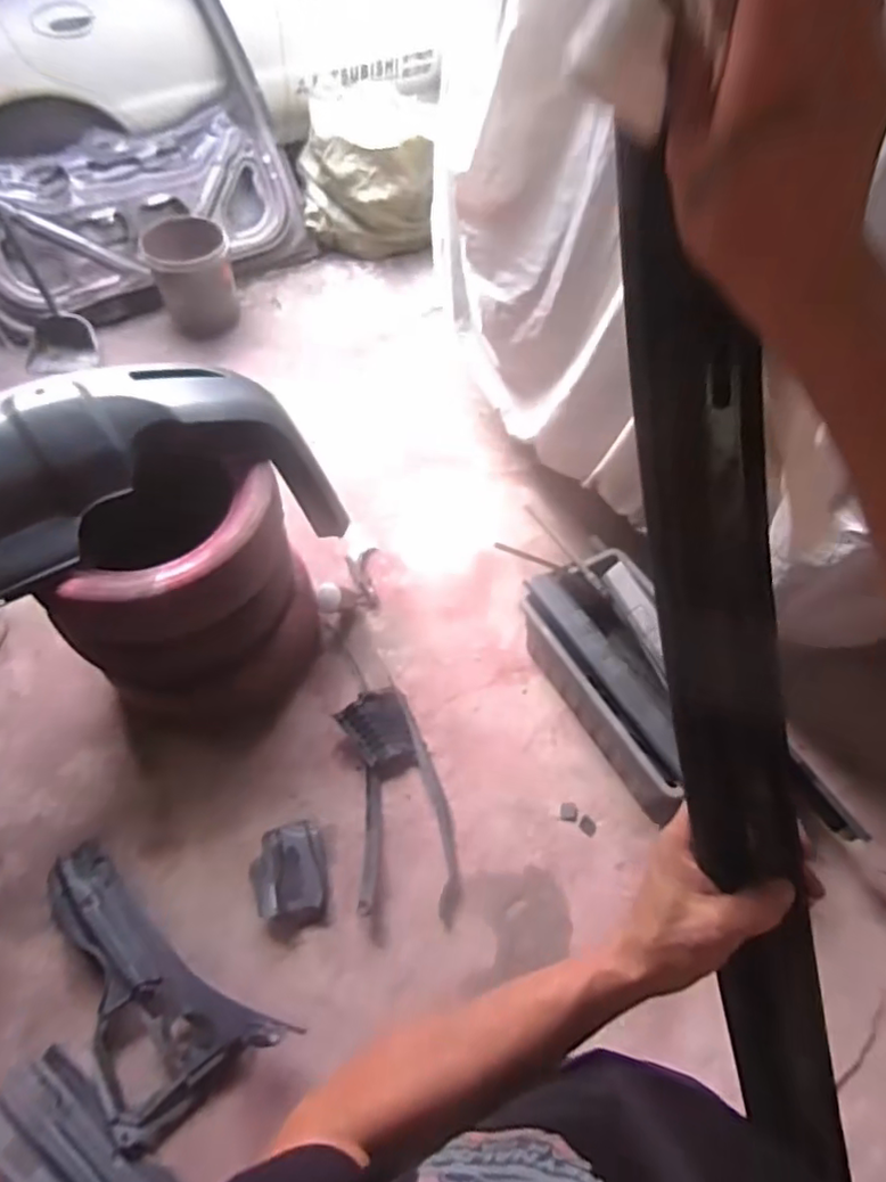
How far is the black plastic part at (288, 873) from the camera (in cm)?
143.3
